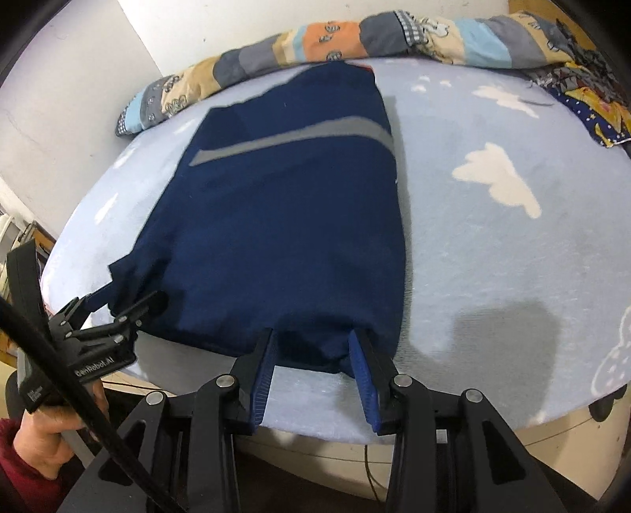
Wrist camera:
Based on this photo, what's the distance between point (151, 321) and the pale blue blanket located at (492, 244)? approx. 11.0 in
Roughly how much farther back than the pale blue blanket located at (492, 244) is point (448, 161)? approx. 1.9 in
closer to camera: point (371, 304) or point (415, 242)? point (371, 304)
Tell me the distance from the viewpoint to point (495, 242). approx. 5.5 in
Please verify whether the lens is less than 5 in from point (170, 272). no
Is point (480, 278) more remote from the camera than point (151, 321)? no
